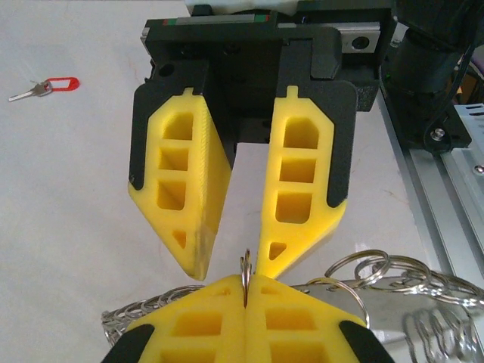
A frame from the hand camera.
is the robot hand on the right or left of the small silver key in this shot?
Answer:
right
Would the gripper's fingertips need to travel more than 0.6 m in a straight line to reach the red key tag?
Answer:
no
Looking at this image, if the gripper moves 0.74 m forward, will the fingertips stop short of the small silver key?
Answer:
no
